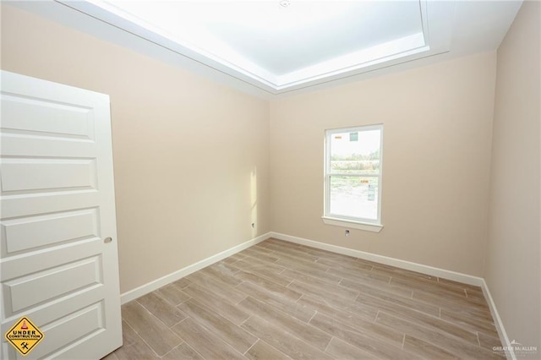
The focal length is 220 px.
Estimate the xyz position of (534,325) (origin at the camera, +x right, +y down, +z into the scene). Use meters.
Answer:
(1.62, 0.89, 1.37)

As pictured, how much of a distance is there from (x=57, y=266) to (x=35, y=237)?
25 centimetres

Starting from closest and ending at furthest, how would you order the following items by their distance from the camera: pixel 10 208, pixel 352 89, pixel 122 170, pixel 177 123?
pixel 10 208 → pixel 122 170 → pixel 177 123 → pixel 352 89

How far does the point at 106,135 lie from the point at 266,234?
339 cm

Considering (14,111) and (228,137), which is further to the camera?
(228,137)

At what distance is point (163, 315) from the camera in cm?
225

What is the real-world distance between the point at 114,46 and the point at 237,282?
119 inches

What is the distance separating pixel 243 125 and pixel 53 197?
2783 mm

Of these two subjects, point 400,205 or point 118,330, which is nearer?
point 118,330

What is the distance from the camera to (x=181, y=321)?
2.16 m

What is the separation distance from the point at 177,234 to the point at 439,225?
137 inches

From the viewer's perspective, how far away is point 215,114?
11.1ft

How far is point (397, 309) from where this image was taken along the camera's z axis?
2.30 metres

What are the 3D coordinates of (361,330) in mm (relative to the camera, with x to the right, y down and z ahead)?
(826, 1372, 2025)

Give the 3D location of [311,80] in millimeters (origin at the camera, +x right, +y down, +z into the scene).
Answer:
(639, -1549, 3475)

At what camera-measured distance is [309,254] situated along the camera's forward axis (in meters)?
3.75

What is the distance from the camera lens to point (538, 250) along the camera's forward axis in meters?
1.38

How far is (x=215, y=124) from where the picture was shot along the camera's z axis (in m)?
3.42

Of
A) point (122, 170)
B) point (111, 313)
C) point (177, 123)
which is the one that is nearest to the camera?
point (111, 313)

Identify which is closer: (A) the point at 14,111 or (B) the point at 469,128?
(A) the point at 14,111

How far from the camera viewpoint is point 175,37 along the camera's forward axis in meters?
2.35

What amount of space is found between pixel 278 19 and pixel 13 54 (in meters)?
2.33

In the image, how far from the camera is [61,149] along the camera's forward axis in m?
1.56
